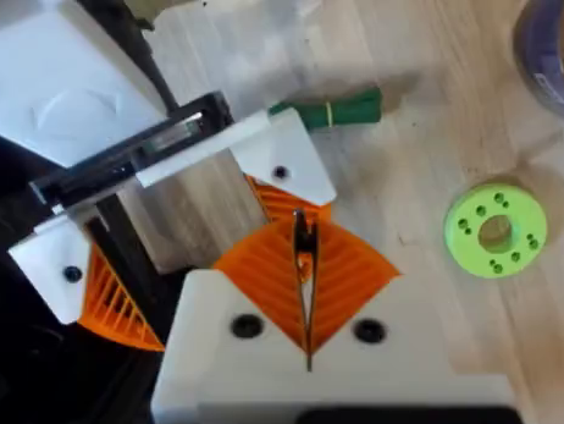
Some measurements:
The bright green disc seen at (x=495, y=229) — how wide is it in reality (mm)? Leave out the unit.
86

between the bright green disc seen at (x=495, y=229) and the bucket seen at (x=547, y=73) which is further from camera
bright green disc

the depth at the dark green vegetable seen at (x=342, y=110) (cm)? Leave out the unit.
37.4

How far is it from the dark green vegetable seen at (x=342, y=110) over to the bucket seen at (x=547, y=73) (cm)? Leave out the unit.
15.4

